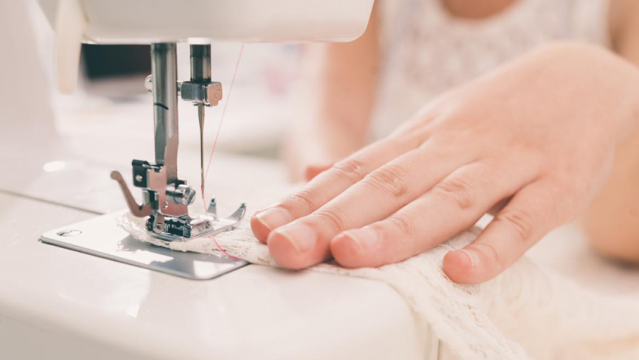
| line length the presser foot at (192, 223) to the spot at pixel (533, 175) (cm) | 11.5 |
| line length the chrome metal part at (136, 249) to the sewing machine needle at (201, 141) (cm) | 3.7 |
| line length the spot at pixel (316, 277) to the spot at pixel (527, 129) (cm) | 11.1 |
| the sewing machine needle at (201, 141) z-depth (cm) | 25.6 |
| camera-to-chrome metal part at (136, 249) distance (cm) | 24.8 |
